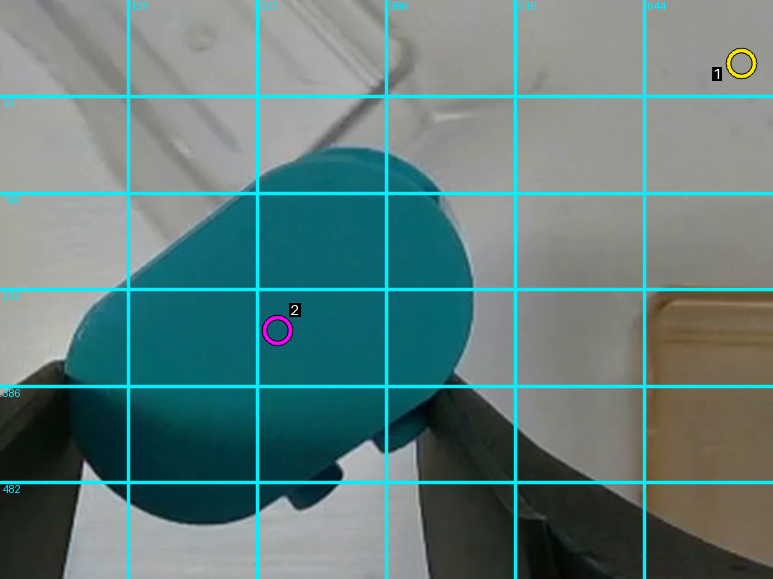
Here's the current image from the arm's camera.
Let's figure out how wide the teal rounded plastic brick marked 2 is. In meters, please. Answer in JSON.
{"estimate_m": 0.04}
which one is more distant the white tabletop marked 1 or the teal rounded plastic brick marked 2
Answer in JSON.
{"estimate": "white tabletop"}
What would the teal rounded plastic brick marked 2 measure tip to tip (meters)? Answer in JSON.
{"estimate_m": 0.06}
